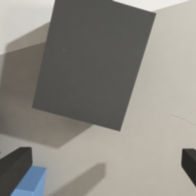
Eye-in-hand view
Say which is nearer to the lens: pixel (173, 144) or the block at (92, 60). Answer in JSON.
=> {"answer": "block at (92, 60)"}
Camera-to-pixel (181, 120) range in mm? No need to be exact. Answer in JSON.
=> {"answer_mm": 170}
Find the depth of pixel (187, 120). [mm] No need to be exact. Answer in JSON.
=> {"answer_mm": 170}
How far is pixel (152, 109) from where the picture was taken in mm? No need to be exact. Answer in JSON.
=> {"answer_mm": 170}
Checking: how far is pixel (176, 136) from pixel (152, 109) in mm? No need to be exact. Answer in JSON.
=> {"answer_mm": 33}
